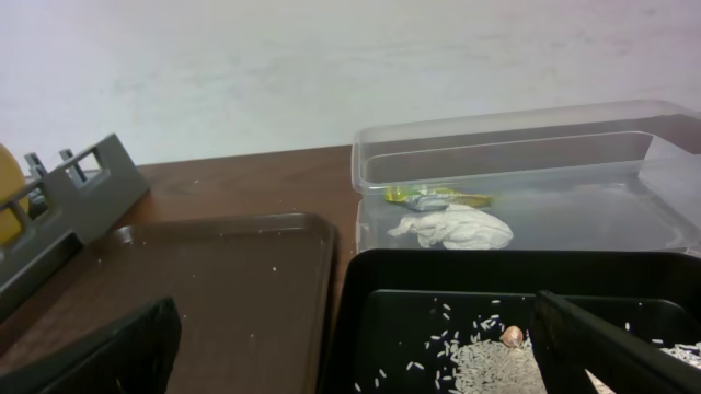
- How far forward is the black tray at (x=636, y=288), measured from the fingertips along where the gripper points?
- That'd be 15.3 centimeters.
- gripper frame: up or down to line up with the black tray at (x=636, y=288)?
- Shift down.
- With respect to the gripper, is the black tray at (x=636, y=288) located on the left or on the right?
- For the black tray at (x=636, y=288), it's right.
